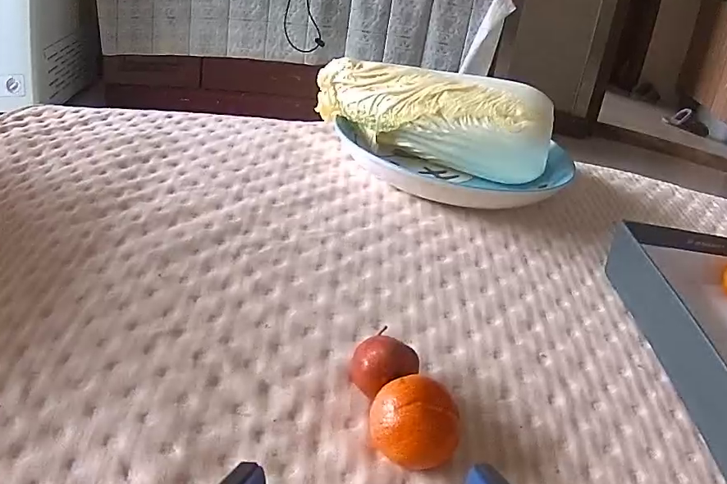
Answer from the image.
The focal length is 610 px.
With a single light equally far from each, which of the orange fruit at pixel (411, 413) or the cabbage would shade a bigger patch of the surface behind it?
Options: the orange fruit | the cabbage
Answer: the cabbage
To focus on the orange fruit at pixel (411, 413) instead of the cabbage, should a photographer set the lens nearer or farther?
Options: nearer | farther
Answer: nearer
Counting the cabbage and the red fruit at pixel (379, 358), how many lie further right in the image than the red fruit at pixel (379, 358): none or one?
Options: none | one
Answer: one
Ranking the objects by how close they appear to the image's bottom edge, closest first, does the orange fruit at pixel (411, 413) rank above the cabbage?
Options: no | yes
Answer: yes
To switch this shot from landscape to portrait, suppose you rotate it a quarter turn to the left, counterclockwise. Would the red fruit at pixel (379, 358) then sit above or below the cabbage?
Options: above | below
Answer: below
If the length of the orange fruit at pixel (411, 413) is found by multiplying the length of the cabbage by some factor, would a factor bigger than 1 be wrong?
Options: no | yes
Answer: yes
